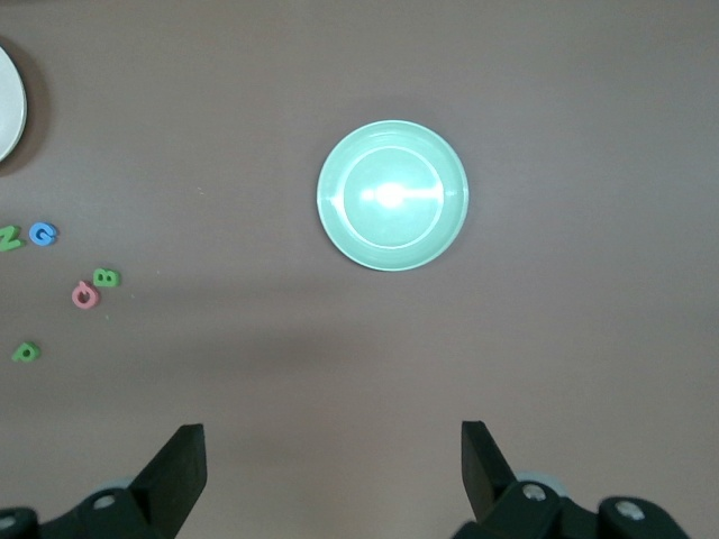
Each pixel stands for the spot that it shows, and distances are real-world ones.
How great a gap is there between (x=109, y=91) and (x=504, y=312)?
62.6 centimetres

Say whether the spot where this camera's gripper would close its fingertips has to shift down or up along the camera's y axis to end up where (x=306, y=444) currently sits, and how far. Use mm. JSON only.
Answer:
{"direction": "down", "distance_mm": 193}

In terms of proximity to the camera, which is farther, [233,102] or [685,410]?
[685,410]

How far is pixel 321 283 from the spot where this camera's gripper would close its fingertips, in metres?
0.452

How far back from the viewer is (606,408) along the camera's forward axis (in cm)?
62.8

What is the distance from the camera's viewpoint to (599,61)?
58.2 cm

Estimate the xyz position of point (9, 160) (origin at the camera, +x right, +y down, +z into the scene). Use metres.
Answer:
(-0.487, -0.154, 0.595)

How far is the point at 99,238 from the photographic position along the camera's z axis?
606 millimetres

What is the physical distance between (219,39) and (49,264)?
393mm

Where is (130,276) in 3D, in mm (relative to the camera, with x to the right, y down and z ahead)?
(-327, 8, 611)

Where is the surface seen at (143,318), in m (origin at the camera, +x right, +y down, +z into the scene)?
(-0.312, 0.067, 0.617)

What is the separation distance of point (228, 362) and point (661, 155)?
670 millimetres

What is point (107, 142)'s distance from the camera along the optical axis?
0.593 meters

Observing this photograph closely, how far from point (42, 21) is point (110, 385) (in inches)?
19.95

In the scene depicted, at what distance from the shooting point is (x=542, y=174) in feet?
1.958

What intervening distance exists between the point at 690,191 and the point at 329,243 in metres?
0.506

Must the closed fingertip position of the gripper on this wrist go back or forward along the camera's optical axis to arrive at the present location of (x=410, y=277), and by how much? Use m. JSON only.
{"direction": "forward", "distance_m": 0.447}

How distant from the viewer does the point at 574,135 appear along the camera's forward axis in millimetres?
591

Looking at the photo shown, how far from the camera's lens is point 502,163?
59.5 centimetres

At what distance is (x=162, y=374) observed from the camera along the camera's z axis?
625mm

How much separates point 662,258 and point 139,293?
740mm

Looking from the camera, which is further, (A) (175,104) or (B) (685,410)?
(B) (685,410)

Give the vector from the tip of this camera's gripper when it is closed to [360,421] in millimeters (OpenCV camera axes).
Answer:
(8, 159, 467)

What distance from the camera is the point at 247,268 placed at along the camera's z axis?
0.610 metres

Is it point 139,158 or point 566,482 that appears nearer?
point 139,158
